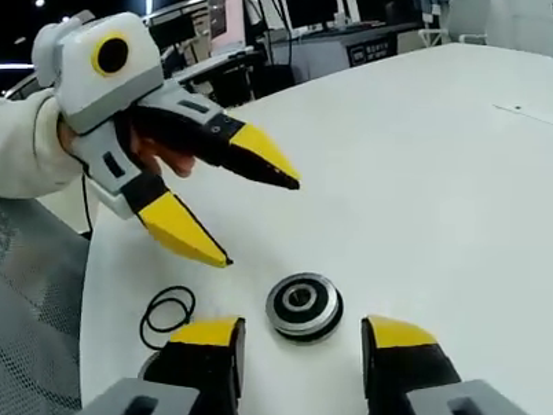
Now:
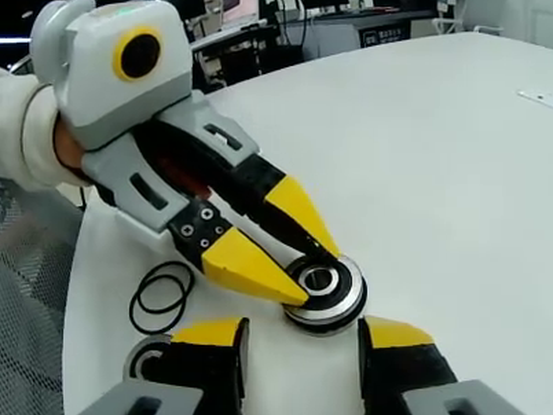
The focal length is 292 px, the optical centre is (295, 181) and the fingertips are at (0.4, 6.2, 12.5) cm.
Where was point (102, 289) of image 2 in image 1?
[113, 308]
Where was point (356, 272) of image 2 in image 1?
[333, 291]
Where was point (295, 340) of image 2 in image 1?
[283, 348]
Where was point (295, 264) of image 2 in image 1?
[280, 283]
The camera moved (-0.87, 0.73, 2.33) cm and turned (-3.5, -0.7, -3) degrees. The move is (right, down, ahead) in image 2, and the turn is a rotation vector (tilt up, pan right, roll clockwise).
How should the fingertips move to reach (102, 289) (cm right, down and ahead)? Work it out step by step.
In image 1: (113, 308)
Lens distortion: too large to triangulate
Estimated depth ≈ 17.2 cm
Right of the camera ≈ -14.5 cm
Down from the camera ≈ 8.0 cm
From the fingertips = (right, down, depth) − fingertips = (-14.5, 8.0, 17.2) − (0.4, 6.2, 12.5) = (-14.9, 1.8, 4.7) cm
Between the fingers? no
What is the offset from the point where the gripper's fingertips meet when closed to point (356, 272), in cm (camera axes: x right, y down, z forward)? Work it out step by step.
In image 1: (333, 291)
Lens distortion: too large to triangulate
Estimated depth ≈ 13.1 cm
Right of the camera ≈ 2.9 cm
Down from the camera ≈ 4.3 cm
From the fingertips = (right, down, depth) − fingertips = (2.9, 4.3, 13.1) − (0.4, 6.2, 12.5) = (2.5, -1.9, 0.6) cm
Between the fingers? no
